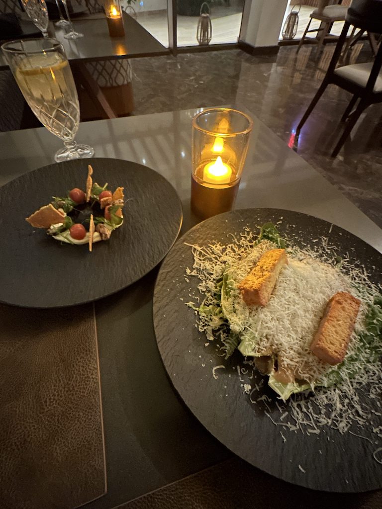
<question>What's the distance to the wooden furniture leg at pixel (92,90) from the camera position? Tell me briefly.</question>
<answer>In camera coordinates, the wooden furniture leg at pixel (92,90) has a depth of 1.7 m.</answer>
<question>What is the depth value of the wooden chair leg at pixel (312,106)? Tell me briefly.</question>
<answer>The camera sees the wooden chair leg at pixel (312,106) at a depth of 2.1 m.</answer>
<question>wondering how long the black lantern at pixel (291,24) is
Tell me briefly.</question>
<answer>From one end to the other, the black lantern at pixel (291,24) is roughly 0.4 m.</answer>
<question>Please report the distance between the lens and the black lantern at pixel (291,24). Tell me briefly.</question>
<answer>The black lantern at pixel (291,24) is at a depth of 3.5 m.</answer>
